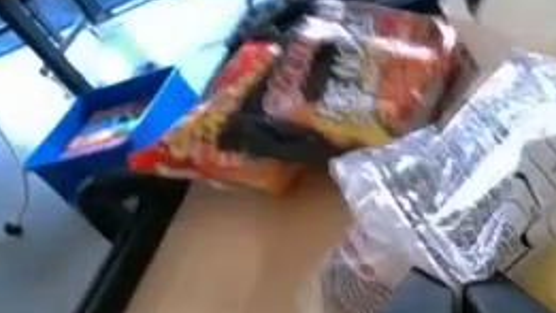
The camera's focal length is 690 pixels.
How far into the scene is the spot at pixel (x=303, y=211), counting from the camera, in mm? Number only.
423

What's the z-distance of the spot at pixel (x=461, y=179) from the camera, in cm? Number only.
11.3

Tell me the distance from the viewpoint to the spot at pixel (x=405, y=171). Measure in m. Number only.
0.122

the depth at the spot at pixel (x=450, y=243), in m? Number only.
0.102

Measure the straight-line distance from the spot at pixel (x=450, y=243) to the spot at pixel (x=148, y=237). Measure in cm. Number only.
39.9

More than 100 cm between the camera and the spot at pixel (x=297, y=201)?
no

